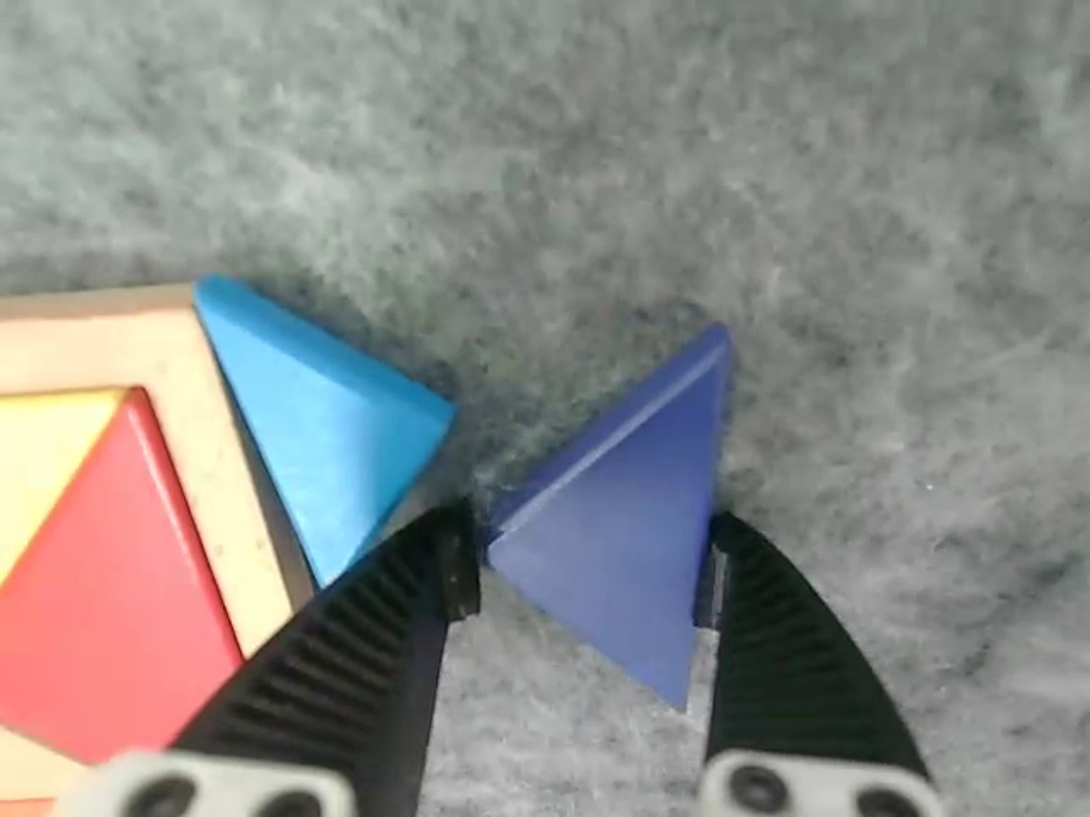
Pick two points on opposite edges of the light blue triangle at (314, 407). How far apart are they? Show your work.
Actual size ~ 2.1 cm
Endpoints: (250, 438), (395, 370)
Apparent size = sqrt((395 - 250)**2 + (438 - 370)**2) = 160 px
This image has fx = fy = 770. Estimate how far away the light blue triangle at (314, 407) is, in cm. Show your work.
Distance = focal length * actual size / apparent size = 770 * 2.1 / 160 = 10.1 cm
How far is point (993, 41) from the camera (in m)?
0.08
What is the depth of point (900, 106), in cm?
8.5
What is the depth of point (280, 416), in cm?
10.1
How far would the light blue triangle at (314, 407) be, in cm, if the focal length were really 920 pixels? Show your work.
Distance = focal length * actual size / apparent size = 920 * 2.1 / 160 = 12.1 cm
